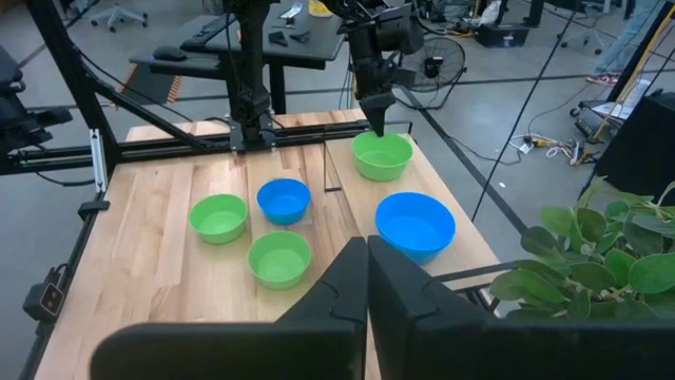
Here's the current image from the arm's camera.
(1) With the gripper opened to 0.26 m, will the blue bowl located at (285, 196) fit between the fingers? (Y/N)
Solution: Y
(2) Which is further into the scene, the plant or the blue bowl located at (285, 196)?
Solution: the blue bowl
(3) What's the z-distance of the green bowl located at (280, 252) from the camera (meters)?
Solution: ~0.692 m
